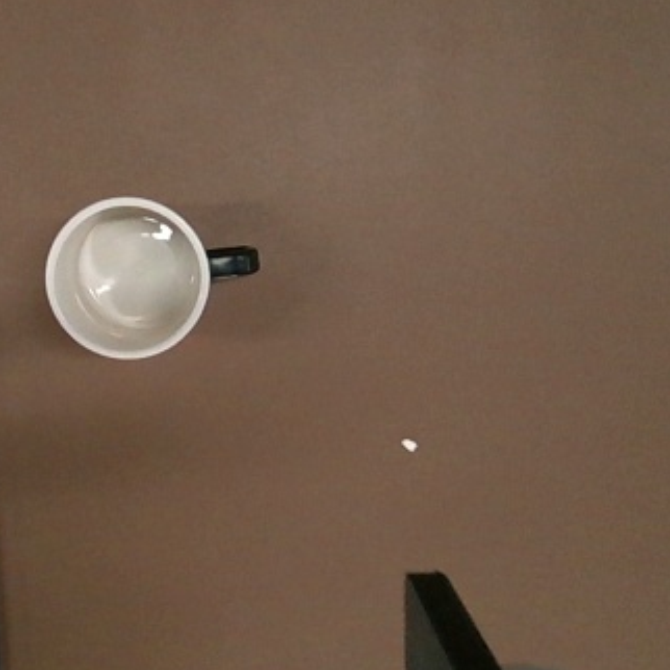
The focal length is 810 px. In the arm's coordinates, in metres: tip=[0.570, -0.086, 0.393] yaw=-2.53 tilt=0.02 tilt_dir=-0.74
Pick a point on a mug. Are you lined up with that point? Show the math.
Mug: pixel (125, 277)
Spot straight below the gripper: (205, 329)
Error right in the picture ≈ -0.052 m
Error up in the picture ≈ 0.037 m
Picture right, in the arm's axes = (cos(yaw), sin(yaw)) = (cos(-2.53), sin(-2.53)) = (-0.819, -0.574)
Picture up, in the arm's axes = (-sin(yaw), cos(yaw)) = (0.574, -0.819)
Move = error right · picture right + error up · picture up = -0.052 · (-0.819, -0.574) + 0.037 · (0.574, -0.819) = (0.064, 0.000) m
New position = tip + move = (0.570, -0.086) + (0.064, 0.000) = (0.634, -0.086) m
Distance to move = √(0.064² + 0.000²) = 0.064 m
Lined up (within 0.02 m)? 0.064 ≥ 0.02, so no
